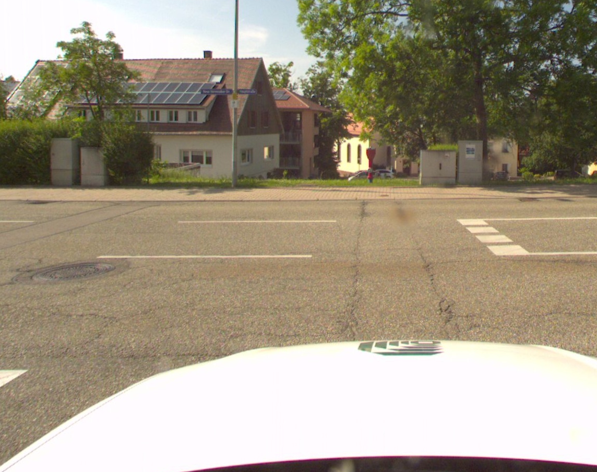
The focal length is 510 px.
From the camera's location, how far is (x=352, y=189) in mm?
15119

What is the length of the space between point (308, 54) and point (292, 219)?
33.7ft

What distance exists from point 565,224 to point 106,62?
15025 millimetres

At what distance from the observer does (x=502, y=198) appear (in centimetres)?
1278

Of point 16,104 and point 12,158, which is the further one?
point 16,104

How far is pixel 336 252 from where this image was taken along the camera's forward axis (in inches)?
288

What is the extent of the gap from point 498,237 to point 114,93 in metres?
14.2

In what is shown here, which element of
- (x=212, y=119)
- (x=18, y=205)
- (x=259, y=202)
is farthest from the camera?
(x=212, y=119)

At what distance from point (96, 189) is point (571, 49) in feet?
50.6

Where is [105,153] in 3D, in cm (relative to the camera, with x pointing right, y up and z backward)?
(-589, 262, -1706)

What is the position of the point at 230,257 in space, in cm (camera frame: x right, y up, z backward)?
(-86, -26, -733)

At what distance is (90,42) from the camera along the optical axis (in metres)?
17.7

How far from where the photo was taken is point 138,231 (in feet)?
32.2

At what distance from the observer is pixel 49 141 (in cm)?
1757

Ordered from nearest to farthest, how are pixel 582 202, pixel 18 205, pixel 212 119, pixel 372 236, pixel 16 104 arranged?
pixel 372 236
pixel 582 202
pixel 18 205
pixel 16 104
pixel 212 119

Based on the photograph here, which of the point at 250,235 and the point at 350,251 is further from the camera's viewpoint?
the point at 250,235

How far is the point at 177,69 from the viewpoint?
147 feet

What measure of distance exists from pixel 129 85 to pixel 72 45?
2081mm

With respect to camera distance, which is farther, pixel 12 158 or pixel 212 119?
pixel 212 119

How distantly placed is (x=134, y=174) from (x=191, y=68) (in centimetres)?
2933

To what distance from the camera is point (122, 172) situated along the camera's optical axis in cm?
1756

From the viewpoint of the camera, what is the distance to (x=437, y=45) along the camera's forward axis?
50.2ft

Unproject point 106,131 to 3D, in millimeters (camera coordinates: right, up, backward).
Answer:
(-6046, 3386, -17416)
